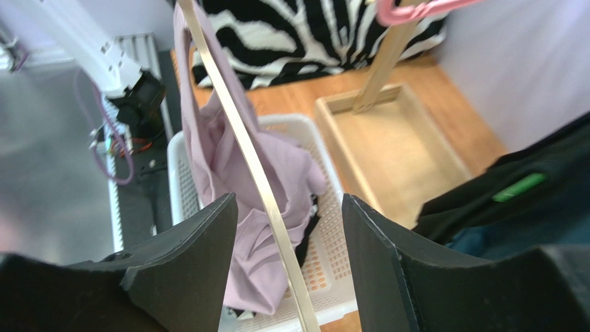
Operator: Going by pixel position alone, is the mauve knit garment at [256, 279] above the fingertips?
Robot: no
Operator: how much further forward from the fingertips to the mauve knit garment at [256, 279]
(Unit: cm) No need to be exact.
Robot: 6 centimeters
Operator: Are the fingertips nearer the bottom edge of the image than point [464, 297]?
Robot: no
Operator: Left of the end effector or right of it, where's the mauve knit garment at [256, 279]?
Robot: left
